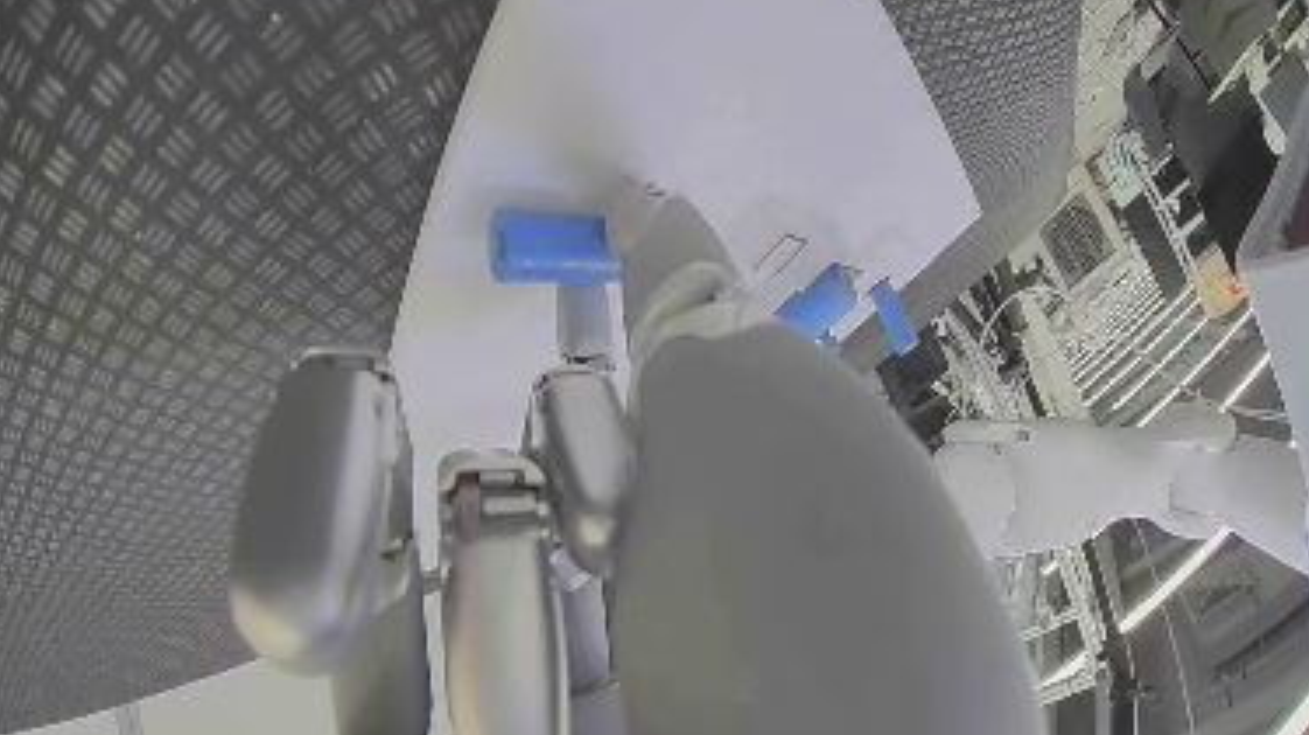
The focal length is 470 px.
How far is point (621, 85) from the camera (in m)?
0.10
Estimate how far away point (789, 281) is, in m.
0.24
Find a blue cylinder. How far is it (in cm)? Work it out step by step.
Location: (565, 250)
Edges: (554, 215), (554, 281)
Size in the image = 281 - 215 = 66 px
Actual size ≈ 1.7 cm
Depth = focal length * actual size / size in the image = 470 * 1.7 / 66 = 12.1 cm
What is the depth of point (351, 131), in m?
0.08
